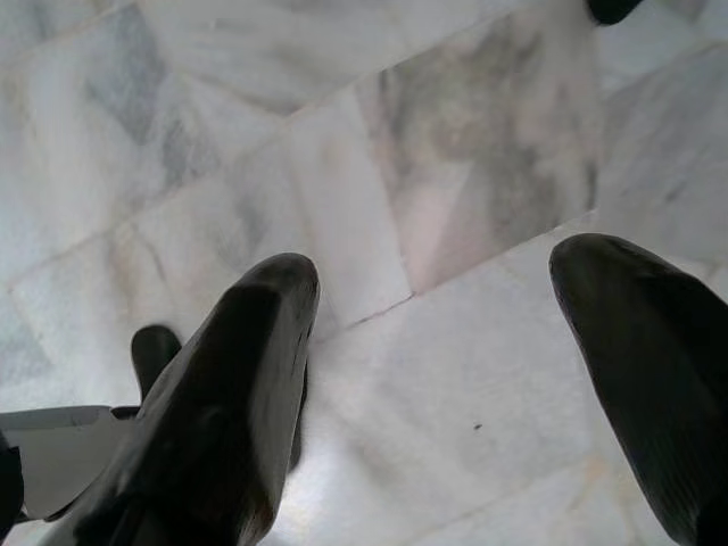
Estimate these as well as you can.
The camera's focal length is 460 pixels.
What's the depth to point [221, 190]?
63.5 cm

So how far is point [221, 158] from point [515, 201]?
41.7 cm

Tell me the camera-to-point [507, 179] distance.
65.4 cm

